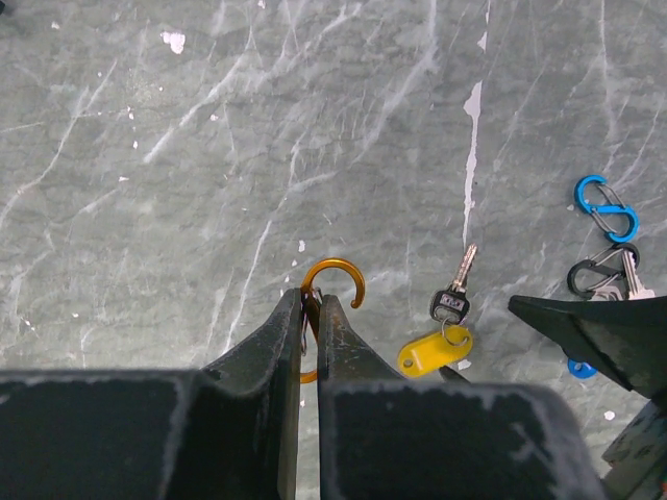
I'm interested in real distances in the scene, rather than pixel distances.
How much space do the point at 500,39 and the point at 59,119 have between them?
262 millimetres

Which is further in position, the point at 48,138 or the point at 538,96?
the point at 538,96

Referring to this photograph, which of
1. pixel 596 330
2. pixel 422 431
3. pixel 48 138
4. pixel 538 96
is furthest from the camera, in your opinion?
pixel 538 96

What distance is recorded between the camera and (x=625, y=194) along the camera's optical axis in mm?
263

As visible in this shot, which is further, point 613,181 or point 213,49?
point 613,181

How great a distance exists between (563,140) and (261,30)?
19.7 centimetres

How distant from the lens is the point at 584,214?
0.261 metres

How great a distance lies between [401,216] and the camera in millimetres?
250

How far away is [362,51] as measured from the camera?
0.239 meters

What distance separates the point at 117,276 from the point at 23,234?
0.056 m

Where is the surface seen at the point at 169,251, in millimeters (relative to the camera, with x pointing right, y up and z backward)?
(-95, 1, -238)

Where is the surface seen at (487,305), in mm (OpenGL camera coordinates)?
(99, -34, -261)

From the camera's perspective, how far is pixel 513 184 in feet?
0.837

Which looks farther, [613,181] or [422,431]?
[613,181]

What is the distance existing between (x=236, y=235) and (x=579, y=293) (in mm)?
220

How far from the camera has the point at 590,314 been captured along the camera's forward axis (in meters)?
0.188

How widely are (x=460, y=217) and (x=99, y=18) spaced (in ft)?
0.776

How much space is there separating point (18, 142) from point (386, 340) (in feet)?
0.790

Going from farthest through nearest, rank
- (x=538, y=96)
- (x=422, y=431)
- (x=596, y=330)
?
(x=538, y=96) → (x=596, y=330) → (x=422, y=431)

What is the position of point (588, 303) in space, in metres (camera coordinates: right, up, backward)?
(0.123, -0.025, -0.194)

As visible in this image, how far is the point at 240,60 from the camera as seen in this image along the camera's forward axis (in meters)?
0.233

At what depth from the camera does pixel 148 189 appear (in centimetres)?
23.4

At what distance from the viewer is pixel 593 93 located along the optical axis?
10.04 inches
